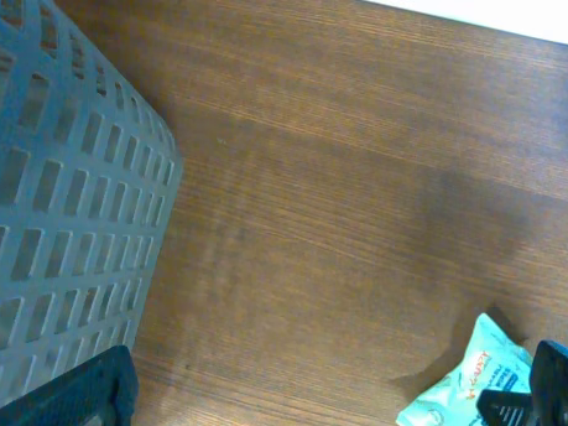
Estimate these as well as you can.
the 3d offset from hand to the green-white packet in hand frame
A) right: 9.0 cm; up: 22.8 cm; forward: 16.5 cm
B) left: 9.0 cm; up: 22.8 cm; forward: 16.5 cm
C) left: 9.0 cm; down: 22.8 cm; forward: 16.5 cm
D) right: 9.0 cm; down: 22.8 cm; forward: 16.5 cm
D)
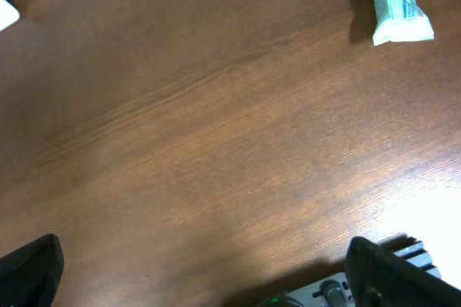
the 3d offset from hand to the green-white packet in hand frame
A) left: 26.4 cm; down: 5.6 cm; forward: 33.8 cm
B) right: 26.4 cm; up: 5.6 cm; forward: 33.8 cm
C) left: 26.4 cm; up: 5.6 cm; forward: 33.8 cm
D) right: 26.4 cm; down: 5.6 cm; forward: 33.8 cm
B)
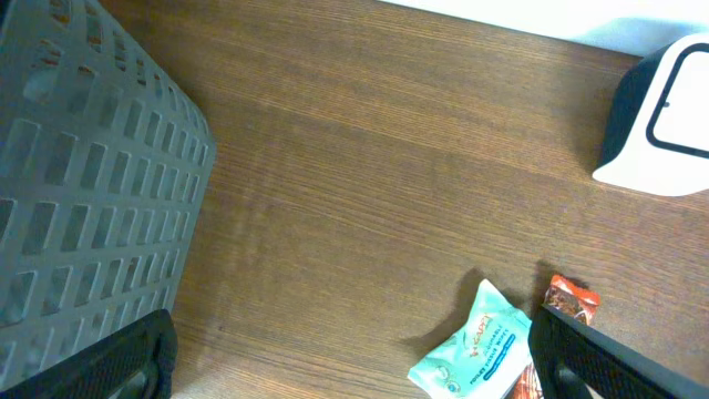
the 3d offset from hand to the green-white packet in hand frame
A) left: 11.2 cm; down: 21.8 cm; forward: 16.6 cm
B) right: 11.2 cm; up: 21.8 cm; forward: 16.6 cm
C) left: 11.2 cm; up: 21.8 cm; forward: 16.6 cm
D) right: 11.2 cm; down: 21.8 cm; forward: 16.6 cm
D)
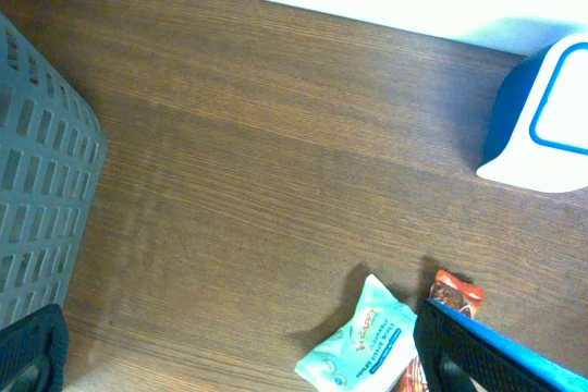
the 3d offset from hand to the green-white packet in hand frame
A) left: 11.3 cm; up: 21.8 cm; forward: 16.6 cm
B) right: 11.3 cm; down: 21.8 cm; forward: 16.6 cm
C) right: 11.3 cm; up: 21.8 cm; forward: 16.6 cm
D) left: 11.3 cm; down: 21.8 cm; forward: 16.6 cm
B)
